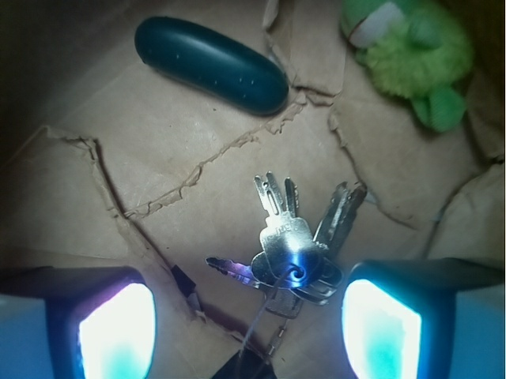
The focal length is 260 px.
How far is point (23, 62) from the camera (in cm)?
10.8
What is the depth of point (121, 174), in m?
0.122
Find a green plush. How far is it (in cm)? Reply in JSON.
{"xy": [415, 49], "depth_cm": 9.6}
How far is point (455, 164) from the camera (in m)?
0.125
